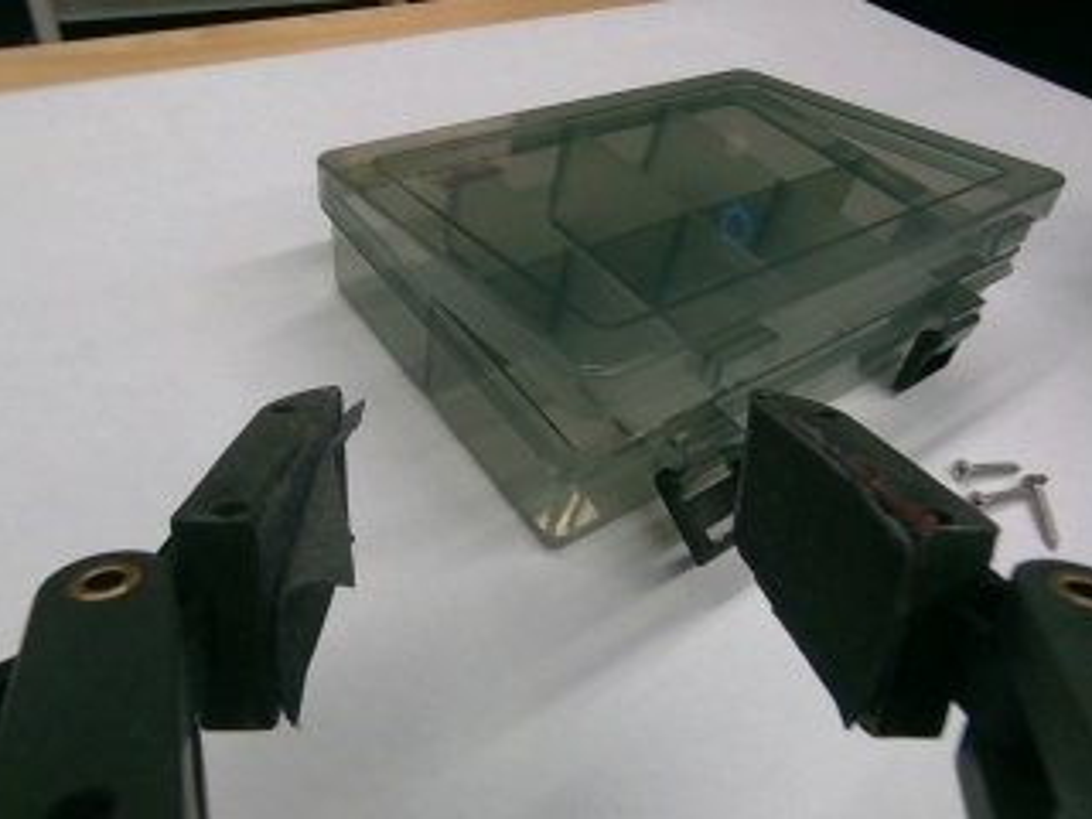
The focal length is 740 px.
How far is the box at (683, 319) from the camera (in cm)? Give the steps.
True size ≈ 20.6 cm
Endpoints: (405, 374), (1014, 254)
Size in pixels = √((1014 − 405)² + (374 − 254)²) = 621 px
Depth = focal length × true size ÷ size in pixels = 740 × 20.6 ÷ 621 = 24.5 cm
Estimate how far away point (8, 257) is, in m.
0.251
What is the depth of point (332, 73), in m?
0.376
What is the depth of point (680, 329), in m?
0.168
